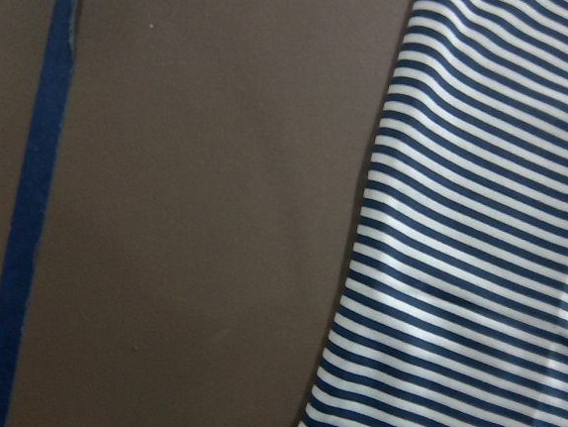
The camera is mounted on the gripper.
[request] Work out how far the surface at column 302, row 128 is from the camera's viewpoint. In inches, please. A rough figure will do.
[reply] In this image, the depth of the surface at column 302, row 128 is roughly 7 inches.
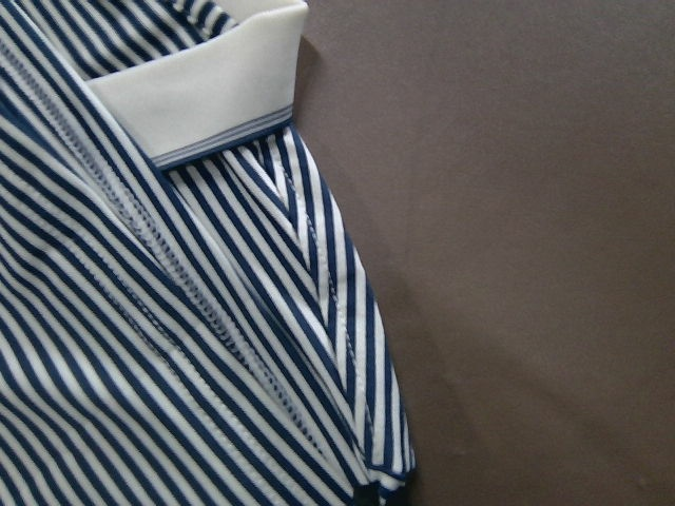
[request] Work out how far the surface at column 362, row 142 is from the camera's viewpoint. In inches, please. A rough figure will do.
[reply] In this image, the depth of the surface at column 362, row 142 is roughly 7 inches.
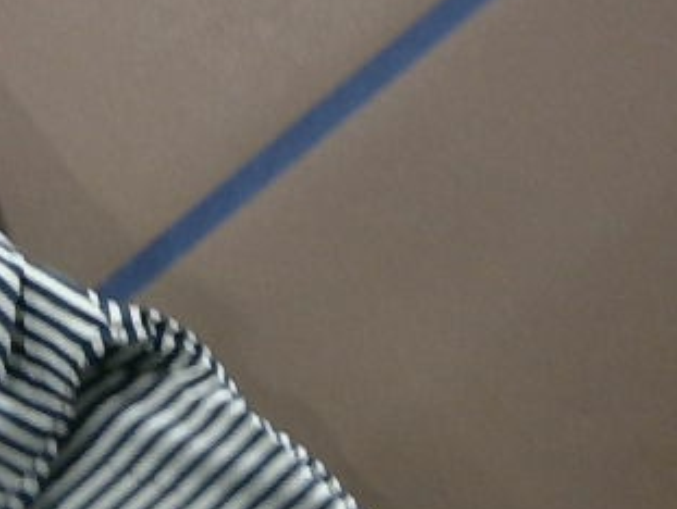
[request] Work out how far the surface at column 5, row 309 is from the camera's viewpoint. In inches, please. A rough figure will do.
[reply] In this image, the depth of the surface at column 5, row 309 is roughly 11 inches.
